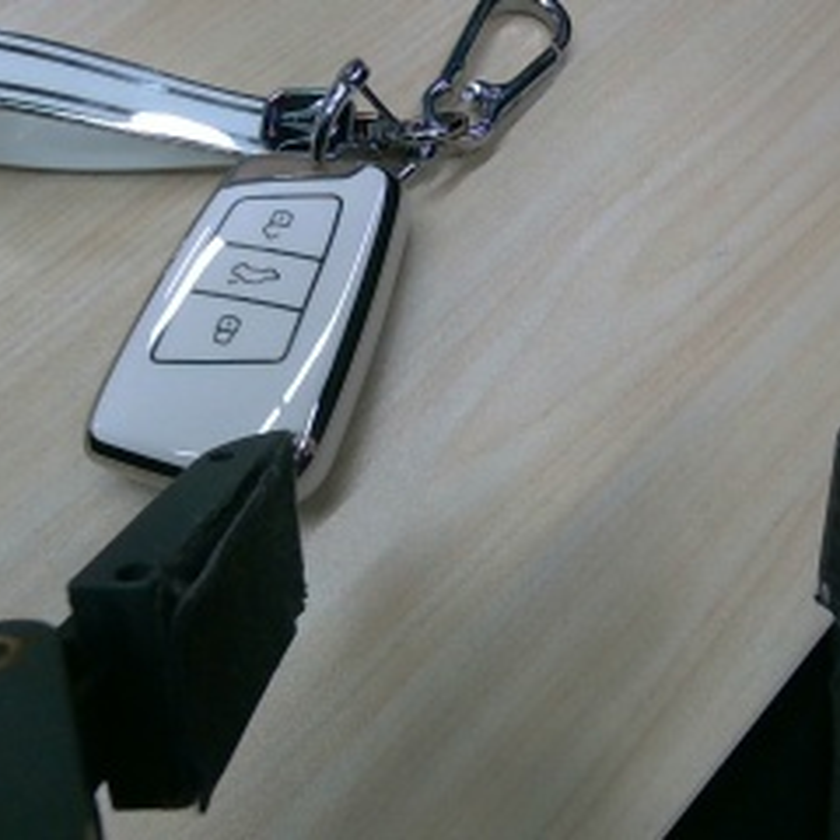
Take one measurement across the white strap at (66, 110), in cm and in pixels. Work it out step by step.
Actual size ≈ 2.2 cm
Edge pixels: (56, 166), (79, 49)
Size in pixels = √((79 - 56)² + (166 - 49)²) = 119 px
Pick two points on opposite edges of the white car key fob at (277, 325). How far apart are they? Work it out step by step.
Actual size ≈ 3.7 cm
Edge pixels: (160, 284), (368, 357)
Size in pixels = √((368 - 160)² + (357 - 284)²) = 220 px
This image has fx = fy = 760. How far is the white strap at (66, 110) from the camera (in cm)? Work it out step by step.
Distance from the camera = focal length · actual size / size in pixels = 760 · 2.2 / 119 = 14.1 cm
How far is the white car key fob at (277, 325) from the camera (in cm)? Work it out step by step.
Distance from the camera = focal length · actual size / size in pixels = 760 · 3.7 / 220 = 12.8 cm
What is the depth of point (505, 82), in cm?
16.1
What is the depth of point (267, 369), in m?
0.121
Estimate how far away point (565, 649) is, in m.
0.123
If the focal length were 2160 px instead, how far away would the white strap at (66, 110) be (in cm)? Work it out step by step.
Distance from the camera = focal length · actual size / size in pixels = 2160 · 2.2 / 119 = 39.9 cm
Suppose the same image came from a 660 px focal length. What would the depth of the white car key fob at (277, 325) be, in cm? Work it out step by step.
Distance from the camera = focal length · actual size / size in pixels = 660 · 3.7 / 220 = 11.1 cm
